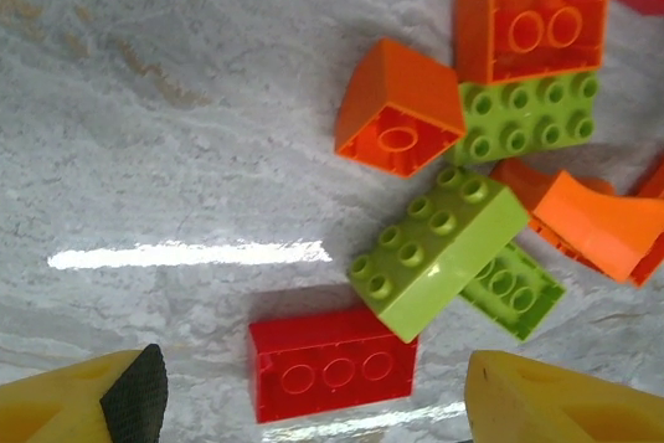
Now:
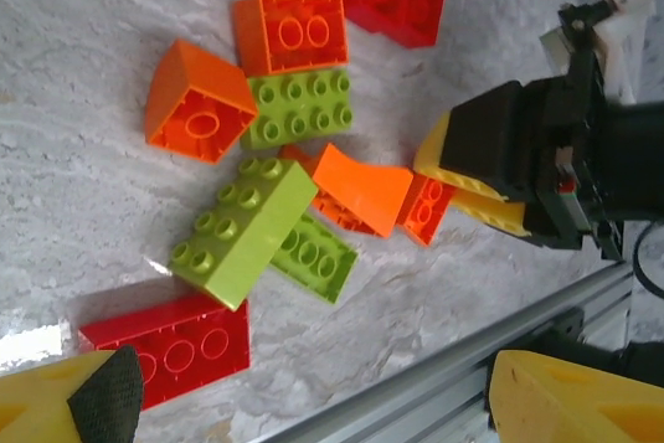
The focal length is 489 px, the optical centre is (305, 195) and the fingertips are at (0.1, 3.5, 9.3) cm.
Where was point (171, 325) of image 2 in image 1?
[335, 343]
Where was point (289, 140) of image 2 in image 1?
[502, 157]
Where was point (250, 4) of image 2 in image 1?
out of view
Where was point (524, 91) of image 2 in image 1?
out of view
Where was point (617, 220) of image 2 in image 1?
out of view
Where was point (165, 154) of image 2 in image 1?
[354, 162]
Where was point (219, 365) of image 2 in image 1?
[378, 387]
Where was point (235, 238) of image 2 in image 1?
[419, 268]
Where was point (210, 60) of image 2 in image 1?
[417, 64]
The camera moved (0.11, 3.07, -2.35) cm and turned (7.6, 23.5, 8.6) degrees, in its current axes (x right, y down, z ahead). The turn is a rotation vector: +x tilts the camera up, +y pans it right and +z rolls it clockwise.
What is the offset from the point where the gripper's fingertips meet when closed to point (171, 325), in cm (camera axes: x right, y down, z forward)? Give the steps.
Match in image 1: (335, 343)
Lens distortion: small
Without the rotation = (335, 343) rotated by (-7.6, -23.5, -8.6) degrees = (154, 437)
Shift in y = 437 - 325 = 112 px
Pixels from centre = 437 - 195 = 242 px
Depth = (focal length * move down - pixels from centre * move ahead) / shift = (489 * 3.07 - 242 * (-2.35)) / 112 = (1501.23 - (-568.7)) / 112 = 2069.93 / 112 = 18.5 cm
Right of the camera = (x - centre x) * depth / focal length = (171 - 305) * 18.5 / 489 = -5.1 cm
Down from the camera = (y - centre y) * depth / focal length = (325 - 195) * 18.5 / 489 = 4.9 cm
Offset = (right, down, depth) - fingertips = (-5.1, 4.9, 18.5) - (0.1, 3.5, 9.3) = (-5.2, 1.4, 9.2) cm
Would closing now pinch that exact spot? no
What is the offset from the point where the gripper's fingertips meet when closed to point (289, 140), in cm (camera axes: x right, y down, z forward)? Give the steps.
Match in image 1: (502, 157)
Lens distortion: small
Without the rotation = (502, 157) rotated by (-7.6, -23.5, -8.6) degrees = (289, 211)
Shift in y = 211 - 140 = 71 px
Pixels from centre = 211 - 195 = 16 px
Depth = (focal length * move down - pixels from centre * move ahead) / shift = (489 * 3.07 - 16 * (-2.35)) / 71 = (1501.23 - (-37.6)) / 71 = 1538.83 / 71 = 21.7 cm
Right of the camera = (x - centre x) * depth / focal length = (289 - 305) * 21.7 / 489 = -0.7 cm
Down from the camera = (y - centre y) * depth / focal length = (140 - 195) * 21.7 / 489 = -2.4 cm
Offset = (right, down, depth) - fingertips = (-0.7, -2.4, 21.7) - (0.1, 3.5, 9.3) = (-0.8, -5.9, 12.4) cm
Would closing now pinch that exact spot? no
